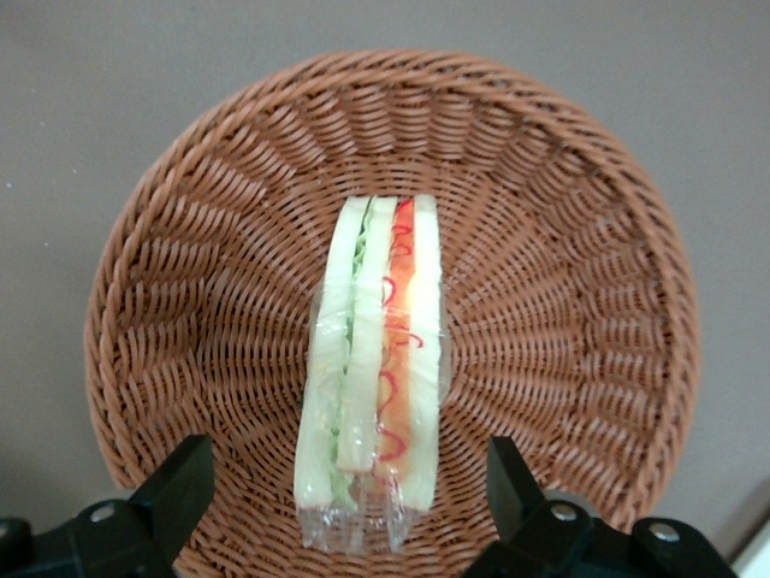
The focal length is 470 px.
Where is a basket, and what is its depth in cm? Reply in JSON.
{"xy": [570, 294], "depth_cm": 26.2}
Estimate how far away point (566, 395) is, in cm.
26.8
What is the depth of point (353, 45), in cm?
25.8
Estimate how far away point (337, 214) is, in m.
0.250
